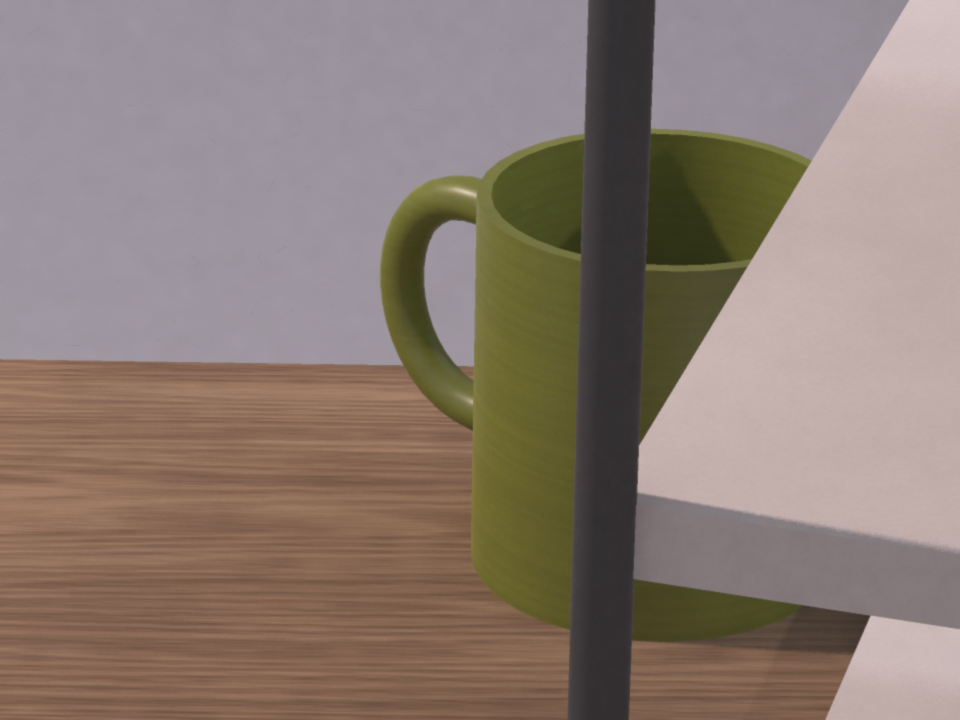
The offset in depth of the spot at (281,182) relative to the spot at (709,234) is 2.7 meters.
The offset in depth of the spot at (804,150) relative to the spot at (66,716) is 2.8 meters.
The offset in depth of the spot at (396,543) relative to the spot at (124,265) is -2.5 meters.
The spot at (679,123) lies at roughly 3.6 meters from the camera.
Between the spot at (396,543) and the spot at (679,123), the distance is 2.8 meters.
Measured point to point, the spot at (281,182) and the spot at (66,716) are 2.7 meters apart.
